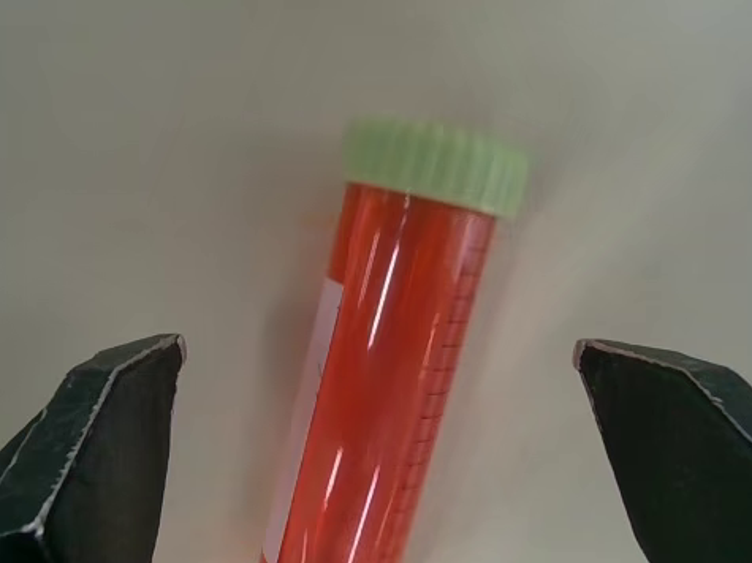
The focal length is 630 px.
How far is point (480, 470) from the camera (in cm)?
13.9
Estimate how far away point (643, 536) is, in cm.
8.4
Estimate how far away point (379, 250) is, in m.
0.114
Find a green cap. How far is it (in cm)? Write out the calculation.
Location: (428, 160)
Edges: (345, 140), (525, 183)
Size in the image = sqrt((525 - 345)^2 + (183 - 140)^2) = 185 px
True size: about 3.5 cm
Distance = focal length * true size / size in the image = 630 * 3.5 / 185 = 11.9 cm
